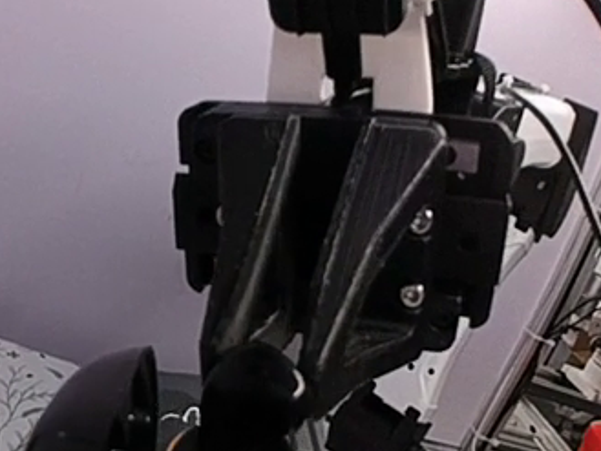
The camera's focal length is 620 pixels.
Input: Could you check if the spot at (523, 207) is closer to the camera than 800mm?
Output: yes
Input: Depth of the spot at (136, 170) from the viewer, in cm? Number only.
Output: 67.2
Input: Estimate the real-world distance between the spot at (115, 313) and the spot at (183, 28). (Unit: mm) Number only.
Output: 337
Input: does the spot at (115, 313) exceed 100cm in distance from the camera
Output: no
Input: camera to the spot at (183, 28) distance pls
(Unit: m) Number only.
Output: 0.641
